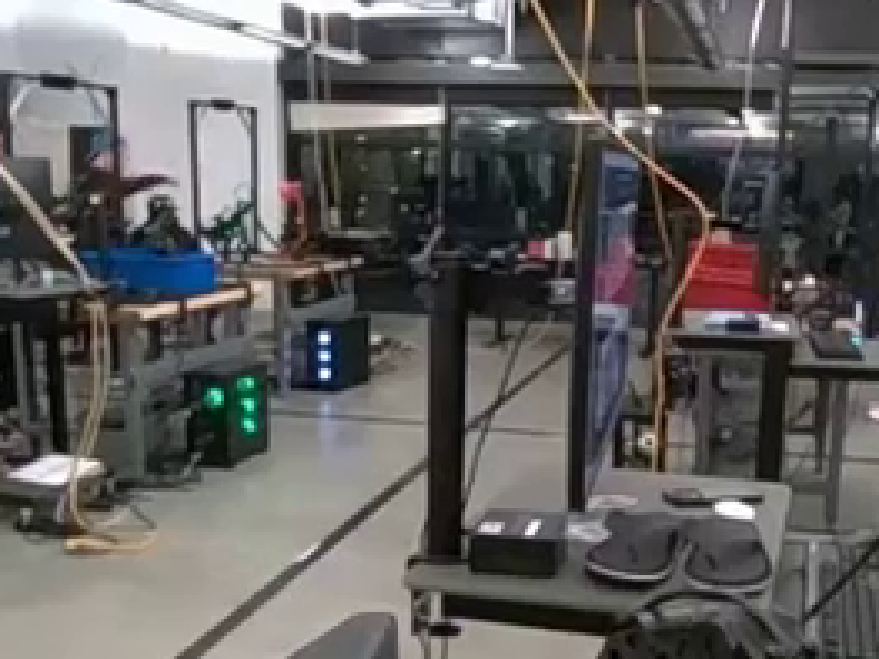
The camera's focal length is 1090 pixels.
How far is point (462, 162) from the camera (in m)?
5.704
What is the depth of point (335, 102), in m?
5.713
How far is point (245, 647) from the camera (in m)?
3.207
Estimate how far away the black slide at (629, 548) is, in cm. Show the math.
Real span ≈ 10.9 cm
Endpoints: (593, 548), (676, 548)
Span in pixels = 676 - 593 = 83 px
Depth = focal length × real span / span in pixels = 1090 × 10.9 / 83 = 143.1 cm
